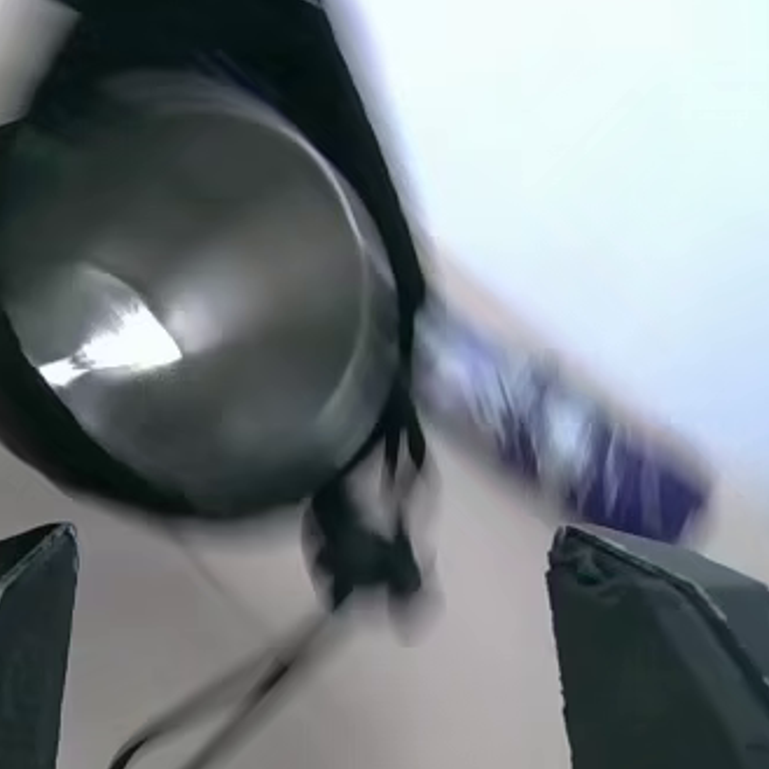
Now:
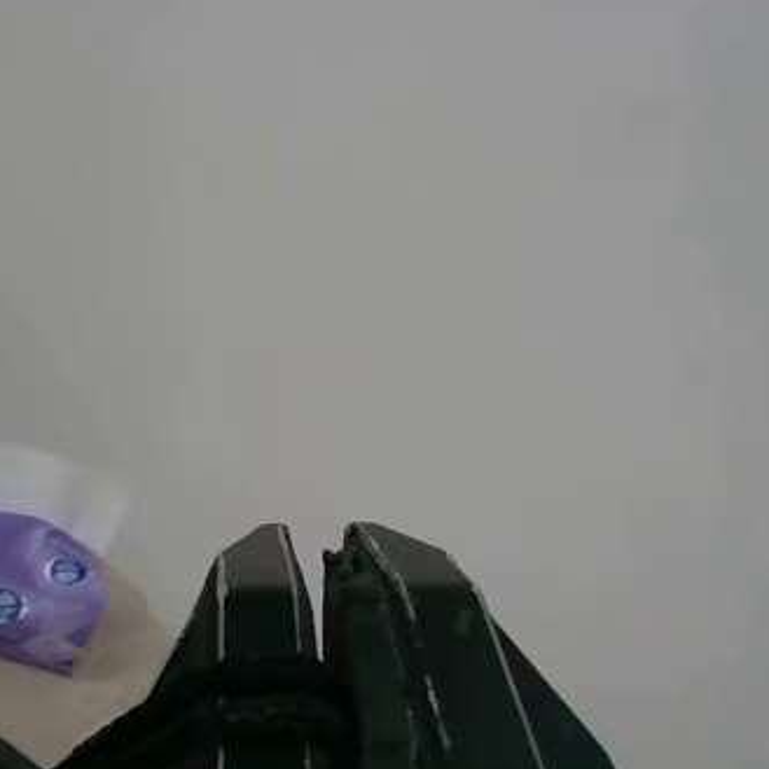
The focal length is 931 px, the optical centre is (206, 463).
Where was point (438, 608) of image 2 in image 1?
on the gripper
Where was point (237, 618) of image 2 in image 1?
on the gripper
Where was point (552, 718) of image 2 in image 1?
on the gripper
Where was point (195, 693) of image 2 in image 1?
on the gripper
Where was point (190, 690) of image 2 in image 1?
on the gripper
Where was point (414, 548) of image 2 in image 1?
on the gripper
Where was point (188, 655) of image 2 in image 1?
on the gripper
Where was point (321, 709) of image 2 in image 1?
on the gripper
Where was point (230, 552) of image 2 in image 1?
on the gripper
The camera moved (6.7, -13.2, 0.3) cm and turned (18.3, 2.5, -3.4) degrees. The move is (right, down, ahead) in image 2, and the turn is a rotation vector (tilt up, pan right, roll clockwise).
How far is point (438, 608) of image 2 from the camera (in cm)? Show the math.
In image 1: it moves with the camera, so can't triangulate
Depth by eye ≈ 7.3 cm
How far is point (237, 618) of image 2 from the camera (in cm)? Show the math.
In image 1: it moves with the camera, so can't triangulate
Depth by eye ≈ 7.7 cm
